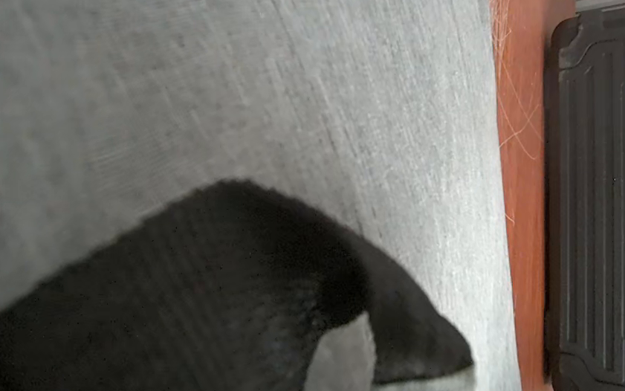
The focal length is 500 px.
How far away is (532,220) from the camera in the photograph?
17.05 inches

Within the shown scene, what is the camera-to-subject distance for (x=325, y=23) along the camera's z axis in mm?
160

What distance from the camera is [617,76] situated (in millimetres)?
408

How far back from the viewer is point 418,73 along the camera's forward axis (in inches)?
8.09

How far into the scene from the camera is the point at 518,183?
41.1 centimetres

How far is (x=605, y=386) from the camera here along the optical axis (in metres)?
0.41

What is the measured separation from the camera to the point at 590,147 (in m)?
0.42

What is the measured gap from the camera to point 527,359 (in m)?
0.43

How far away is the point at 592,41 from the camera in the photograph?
423 millimetres
